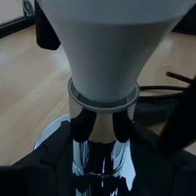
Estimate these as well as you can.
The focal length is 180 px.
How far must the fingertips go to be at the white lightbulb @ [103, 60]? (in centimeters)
5.5cm
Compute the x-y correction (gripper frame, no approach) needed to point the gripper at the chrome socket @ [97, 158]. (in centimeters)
0.3cm to the left / 1.7cm down
